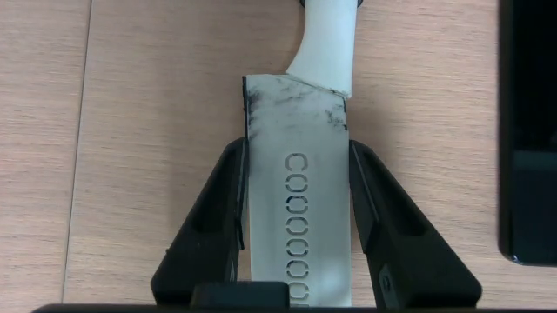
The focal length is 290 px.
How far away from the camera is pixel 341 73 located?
123 mm

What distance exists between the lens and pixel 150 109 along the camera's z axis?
5.41 inches

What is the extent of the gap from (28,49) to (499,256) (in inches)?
9.86

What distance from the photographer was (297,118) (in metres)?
0.121

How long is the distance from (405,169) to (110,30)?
0.161 metres

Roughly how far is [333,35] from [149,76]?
90 mm

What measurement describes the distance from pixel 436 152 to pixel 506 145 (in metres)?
0.035

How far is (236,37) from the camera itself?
0.142m

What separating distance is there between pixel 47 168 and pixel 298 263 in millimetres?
124

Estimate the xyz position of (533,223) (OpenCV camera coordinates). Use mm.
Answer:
(123, 31, 135)

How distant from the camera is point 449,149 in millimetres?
139

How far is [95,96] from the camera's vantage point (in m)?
0.137

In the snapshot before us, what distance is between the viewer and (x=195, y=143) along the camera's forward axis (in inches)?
5.37

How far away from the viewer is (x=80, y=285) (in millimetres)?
128

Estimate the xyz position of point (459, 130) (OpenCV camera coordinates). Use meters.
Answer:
(0.091, -0.013, 0.140)

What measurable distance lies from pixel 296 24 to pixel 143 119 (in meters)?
0.089

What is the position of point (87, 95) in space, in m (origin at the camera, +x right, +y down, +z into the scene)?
(-0.092, -0.030, 0.137)

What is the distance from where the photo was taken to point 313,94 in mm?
122
